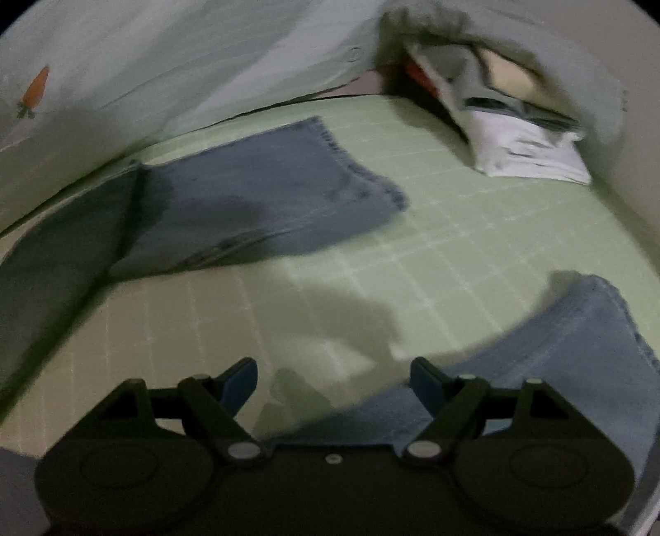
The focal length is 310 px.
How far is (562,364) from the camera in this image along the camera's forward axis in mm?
164

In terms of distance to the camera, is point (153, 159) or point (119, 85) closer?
point (119, 85)

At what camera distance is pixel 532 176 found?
319 mm

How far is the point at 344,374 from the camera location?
17.2cm

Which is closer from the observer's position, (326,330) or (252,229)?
(326,330)

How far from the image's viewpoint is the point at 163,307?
0.195 metres

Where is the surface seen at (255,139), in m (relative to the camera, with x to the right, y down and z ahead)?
(-0.096, -0.172, 0.332)

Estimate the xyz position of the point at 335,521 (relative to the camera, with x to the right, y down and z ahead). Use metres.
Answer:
(0.000, 0.037, 0.037)

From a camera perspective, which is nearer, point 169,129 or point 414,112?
point 169,129

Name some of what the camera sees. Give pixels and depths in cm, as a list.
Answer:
- jeans (264,198): 26.2 cm
- green gridded mat (474,256): 23.1 cm

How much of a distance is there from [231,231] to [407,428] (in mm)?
187

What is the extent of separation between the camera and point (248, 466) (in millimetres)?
49

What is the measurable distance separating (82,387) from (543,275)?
1.213 feet

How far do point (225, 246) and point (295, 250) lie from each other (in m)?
0.052

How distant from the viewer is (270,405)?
160mm

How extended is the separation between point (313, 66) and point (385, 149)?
17.5cm

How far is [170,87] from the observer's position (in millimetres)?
272

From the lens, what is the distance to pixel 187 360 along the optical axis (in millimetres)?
174
